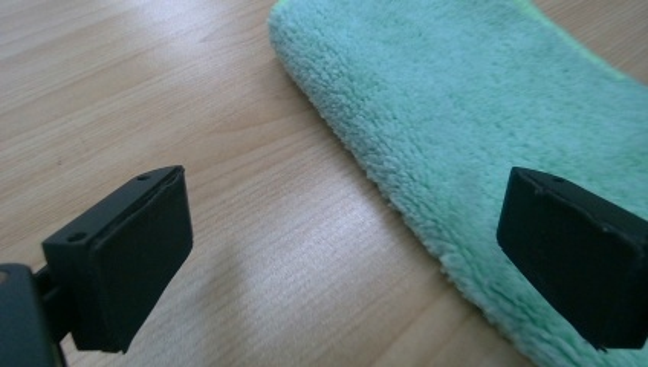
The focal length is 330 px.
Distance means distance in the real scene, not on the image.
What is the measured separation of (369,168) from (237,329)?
0.240ft

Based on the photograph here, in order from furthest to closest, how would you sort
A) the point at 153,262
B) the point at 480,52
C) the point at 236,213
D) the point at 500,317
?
the point at 480,52, the point at 236,213, the point at 500,317, the point at 153,262

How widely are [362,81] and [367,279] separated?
0.075 metres

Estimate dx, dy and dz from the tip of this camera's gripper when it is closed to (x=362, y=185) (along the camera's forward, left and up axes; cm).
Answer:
(1.8, -0.6, 0.7)

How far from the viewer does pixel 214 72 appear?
15.8cm

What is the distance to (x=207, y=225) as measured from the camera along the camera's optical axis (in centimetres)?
12.2

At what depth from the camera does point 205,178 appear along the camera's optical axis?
13.1cm

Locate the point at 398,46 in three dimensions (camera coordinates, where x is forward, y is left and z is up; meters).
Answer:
(0.145, -0.032, 0.060)

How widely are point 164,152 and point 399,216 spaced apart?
9.9 cm

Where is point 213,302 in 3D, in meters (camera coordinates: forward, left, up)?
(0.110, 0.037, -0.039)

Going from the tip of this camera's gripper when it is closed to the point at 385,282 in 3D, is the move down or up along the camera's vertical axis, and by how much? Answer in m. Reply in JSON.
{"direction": "down", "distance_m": 0.026}

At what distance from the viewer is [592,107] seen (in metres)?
0.139

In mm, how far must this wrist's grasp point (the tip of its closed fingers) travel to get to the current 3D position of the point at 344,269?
23

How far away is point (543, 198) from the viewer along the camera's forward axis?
73mm

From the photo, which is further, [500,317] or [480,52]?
[480,52]

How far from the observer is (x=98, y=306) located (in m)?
0.056

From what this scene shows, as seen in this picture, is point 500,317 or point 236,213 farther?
point 236,213

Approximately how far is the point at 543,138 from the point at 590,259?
0.261 feet

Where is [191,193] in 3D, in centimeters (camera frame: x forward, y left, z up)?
(12.8, 5.1, -0.4)

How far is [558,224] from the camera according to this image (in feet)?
0.226

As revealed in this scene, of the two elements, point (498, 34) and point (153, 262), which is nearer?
point (153, 262)

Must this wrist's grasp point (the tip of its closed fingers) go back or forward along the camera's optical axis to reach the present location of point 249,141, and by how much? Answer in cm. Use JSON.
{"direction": "forward", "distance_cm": 2.6}

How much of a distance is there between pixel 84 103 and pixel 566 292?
0.612ft

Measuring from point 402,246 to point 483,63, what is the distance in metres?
0.093

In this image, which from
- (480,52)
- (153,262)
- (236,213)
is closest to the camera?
(153,262)

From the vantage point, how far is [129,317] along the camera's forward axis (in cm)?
6.3

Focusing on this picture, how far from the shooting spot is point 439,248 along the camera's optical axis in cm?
11.4
